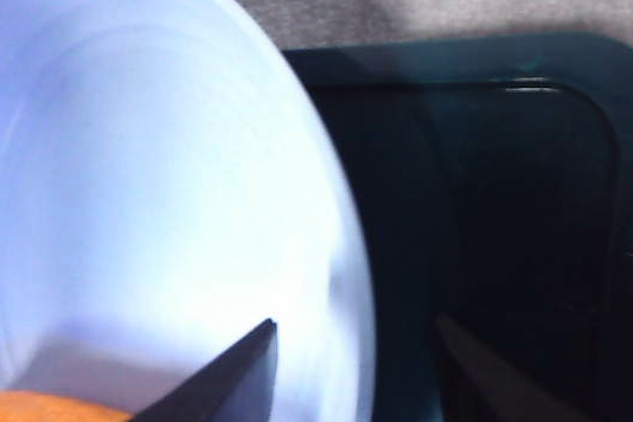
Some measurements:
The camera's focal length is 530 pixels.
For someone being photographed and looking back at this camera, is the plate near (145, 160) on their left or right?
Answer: right
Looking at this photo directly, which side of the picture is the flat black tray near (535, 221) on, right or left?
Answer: right
